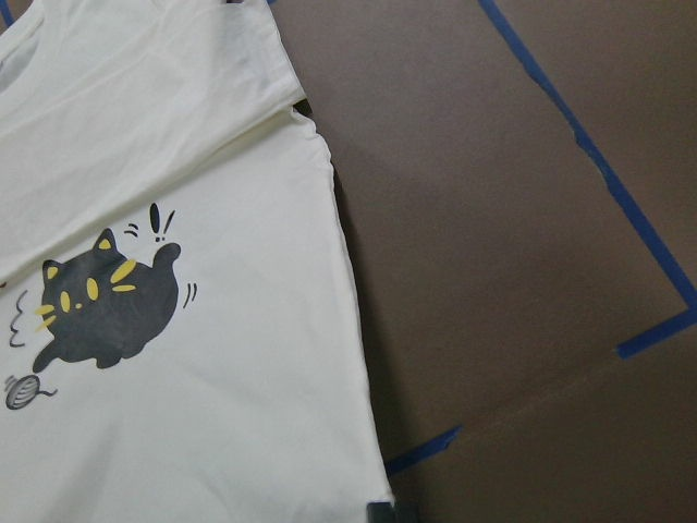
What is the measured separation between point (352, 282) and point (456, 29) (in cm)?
21.5

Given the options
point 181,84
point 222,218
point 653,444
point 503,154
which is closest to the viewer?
point 653,444

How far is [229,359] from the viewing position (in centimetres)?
35.6

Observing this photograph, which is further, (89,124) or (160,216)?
(89,124)

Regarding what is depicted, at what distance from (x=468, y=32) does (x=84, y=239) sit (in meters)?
0.354

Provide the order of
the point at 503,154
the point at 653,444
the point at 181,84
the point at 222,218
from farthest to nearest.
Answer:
the point at 181,84 > the point at 222,218 > the point at 503,154 > the point at 653,444

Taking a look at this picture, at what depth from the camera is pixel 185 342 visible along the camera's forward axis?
0.368 meters

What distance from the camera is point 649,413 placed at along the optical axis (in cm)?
32.0

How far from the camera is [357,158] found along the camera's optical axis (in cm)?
39.7

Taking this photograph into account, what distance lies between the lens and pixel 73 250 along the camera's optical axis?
420mm

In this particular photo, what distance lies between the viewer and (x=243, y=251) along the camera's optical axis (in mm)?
390

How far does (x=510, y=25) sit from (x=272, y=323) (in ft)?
0.950

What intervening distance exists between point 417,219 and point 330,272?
0.083m

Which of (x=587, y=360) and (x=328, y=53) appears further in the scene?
(x=328, y=53)

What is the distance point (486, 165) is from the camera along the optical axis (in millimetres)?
372

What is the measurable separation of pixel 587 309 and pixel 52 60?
519 mm

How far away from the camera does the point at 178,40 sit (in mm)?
445

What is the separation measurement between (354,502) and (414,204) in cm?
20.8

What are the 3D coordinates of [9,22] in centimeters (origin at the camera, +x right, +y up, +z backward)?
(-34.9, 24.4, -51.3)

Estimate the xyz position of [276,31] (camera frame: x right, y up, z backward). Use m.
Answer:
(-0.063, 0.196, -0.431)

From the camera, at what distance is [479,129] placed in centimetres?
37.8

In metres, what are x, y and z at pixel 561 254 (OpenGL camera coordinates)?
(0.147, 0.004, -0.349)

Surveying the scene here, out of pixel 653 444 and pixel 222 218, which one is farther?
pixel 222 218
